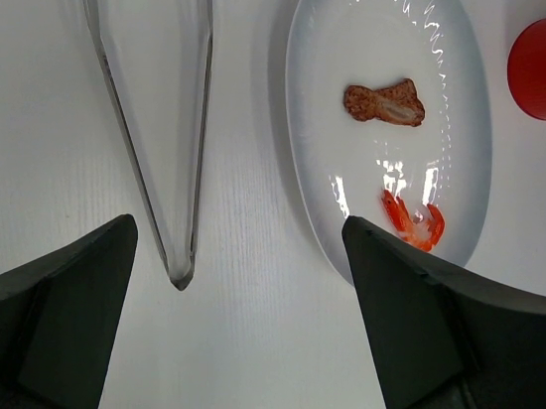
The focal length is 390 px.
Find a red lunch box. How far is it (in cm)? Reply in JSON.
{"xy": [539, 68], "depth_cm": 36.2}
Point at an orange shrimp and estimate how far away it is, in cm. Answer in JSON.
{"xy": [412, 222], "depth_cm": 37.1}
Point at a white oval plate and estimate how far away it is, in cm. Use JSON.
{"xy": [326, 54], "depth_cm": 34.8}
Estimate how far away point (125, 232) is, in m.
0.135
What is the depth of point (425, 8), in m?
0.354
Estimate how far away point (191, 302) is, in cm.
35.2
